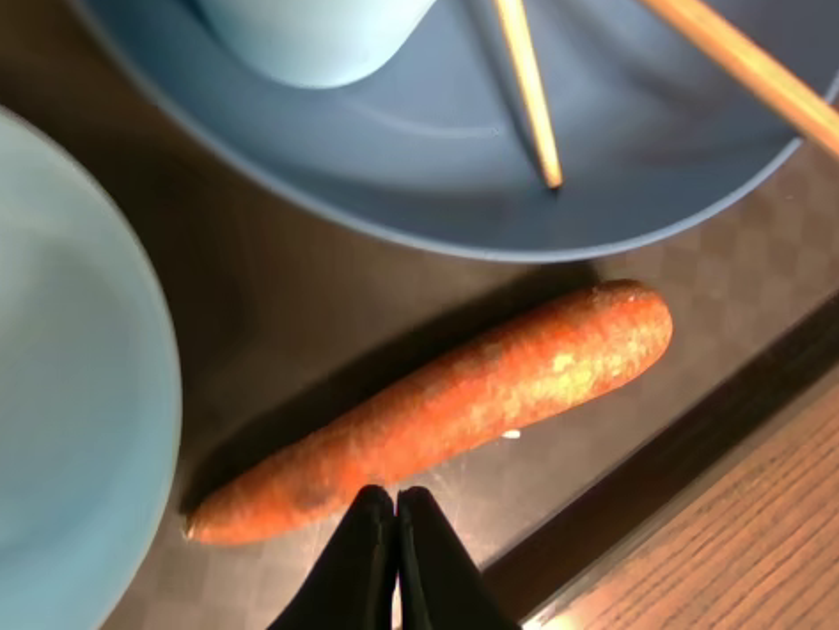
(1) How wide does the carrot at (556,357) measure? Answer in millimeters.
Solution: It measures about 22 mm.
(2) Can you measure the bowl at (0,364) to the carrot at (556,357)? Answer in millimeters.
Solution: approx 136 mm
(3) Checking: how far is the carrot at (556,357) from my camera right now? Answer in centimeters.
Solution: It's about 14.2 cm away.
